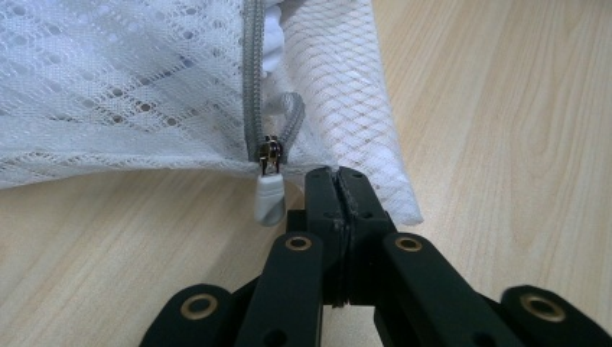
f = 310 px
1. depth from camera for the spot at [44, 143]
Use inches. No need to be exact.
Maybe 4in.
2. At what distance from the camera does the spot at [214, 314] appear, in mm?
Somewhere near 54mm.
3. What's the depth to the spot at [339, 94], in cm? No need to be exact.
Somewhere near 14cm.
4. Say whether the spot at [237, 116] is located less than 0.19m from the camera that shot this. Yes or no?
Yes
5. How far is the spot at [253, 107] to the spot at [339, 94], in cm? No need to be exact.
It comes to 6cm.
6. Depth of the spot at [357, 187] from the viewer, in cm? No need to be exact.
I'd estimate 9cm.
